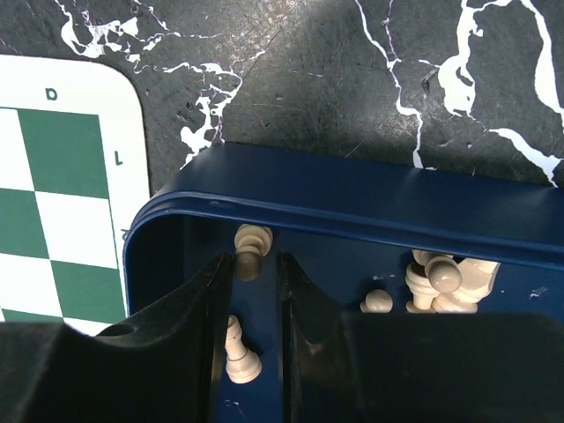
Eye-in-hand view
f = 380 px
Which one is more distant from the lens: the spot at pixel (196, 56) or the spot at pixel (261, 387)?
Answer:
The spot at pixel (261, 387).
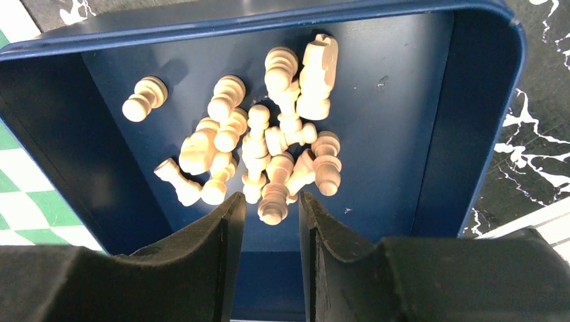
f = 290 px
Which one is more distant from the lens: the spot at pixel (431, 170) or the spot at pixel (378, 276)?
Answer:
The spot at pixel (431, 170).
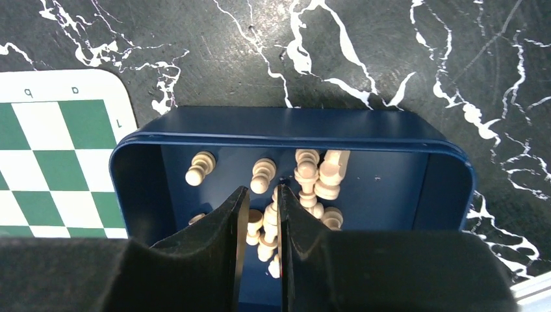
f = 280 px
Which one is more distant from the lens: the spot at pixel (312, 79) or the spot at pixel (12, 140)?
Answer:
The spot at pixel (12, 140).
